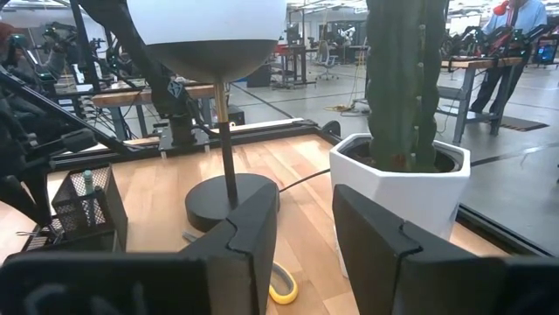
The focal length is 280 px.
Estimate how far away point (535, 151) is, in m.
2.865
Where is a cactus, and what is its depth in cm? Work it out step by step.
Position in the image: (410, 83)
Edges: (368, 86), (436, 86)
Size in pixels = 436 − 368 = 68 px
Actual size ≈ 6.1 cm
Depth = focal length × actual size ÷ size in pixels = 280 × 6.1 ÷ 68 = 25.1 cm
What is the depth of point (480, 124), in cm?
377.3
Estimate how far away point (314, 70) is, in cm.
533.7
